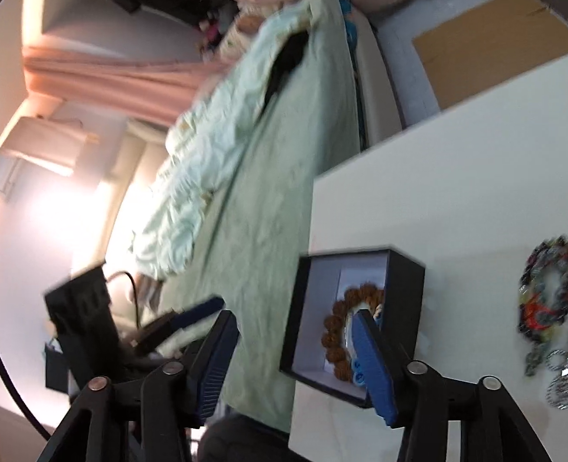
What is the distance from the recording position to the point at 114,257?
1838mm

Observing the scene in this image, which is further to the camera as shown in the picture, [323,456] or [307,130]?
[307,130]

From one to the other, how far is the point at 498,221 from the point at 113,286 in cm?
221.7

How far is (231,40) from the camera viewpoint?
147.0 cm

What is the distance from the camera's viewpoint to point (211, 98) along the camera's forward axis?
1.329m

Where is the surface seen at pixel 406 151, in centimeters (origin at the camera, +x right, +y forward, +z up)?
(13.1, 25.9, 8.8)

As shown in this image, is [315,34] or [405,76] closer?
[315,34]

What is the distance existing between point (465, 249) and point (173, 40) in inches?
103.04

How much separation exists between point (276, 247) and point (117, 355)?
0.287 m

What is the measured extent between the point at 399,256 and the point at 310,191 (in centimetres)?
24.1

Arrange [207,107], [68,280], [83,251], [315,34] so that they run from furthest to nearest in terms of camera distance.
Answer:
[83,251], [207,107], [315,34], [68,280]

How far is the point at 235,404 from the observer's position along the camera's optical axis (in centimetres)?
37.4

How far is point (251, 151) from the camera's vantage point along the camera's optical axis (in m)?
0.682

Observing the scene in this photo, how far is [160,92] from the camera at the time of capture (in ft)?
6.033

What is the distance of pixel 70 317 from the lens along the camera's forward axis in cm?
14.2

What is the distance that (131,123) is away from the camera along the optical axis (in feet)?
7.033

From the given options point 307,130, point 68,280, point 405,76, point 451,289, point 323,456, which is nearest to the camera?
point 68,280

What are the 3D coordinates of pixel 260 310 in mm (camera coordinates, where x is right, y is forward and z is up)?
(-38, 402, -123)

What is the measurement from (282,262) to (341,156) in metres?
0.219

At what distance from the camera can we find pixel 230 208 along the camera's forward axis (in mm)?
674

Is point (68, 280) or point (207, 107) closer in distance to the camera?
point (68, 280)

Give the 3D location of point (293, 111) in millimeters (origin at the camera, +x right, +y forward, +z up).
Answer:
(21, 560, 270)

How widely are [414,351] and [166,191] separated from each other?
50.02 inches
